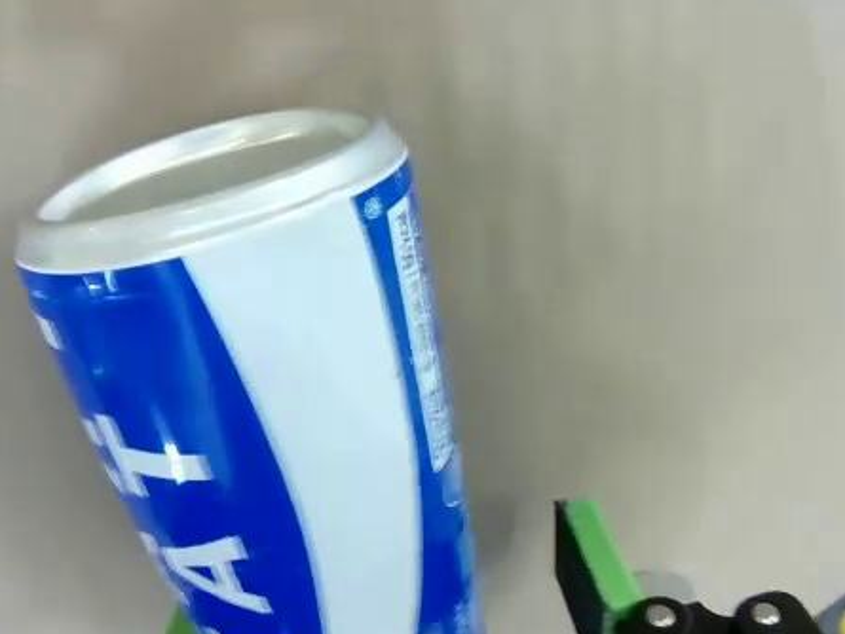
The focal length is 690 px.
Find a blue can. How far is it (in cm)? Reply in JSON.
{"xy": [268, 431], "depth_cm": 8.0}
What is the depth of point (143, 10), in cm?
8.4
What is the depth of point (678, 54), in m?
0.103
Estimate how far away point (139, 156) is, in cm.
8.9
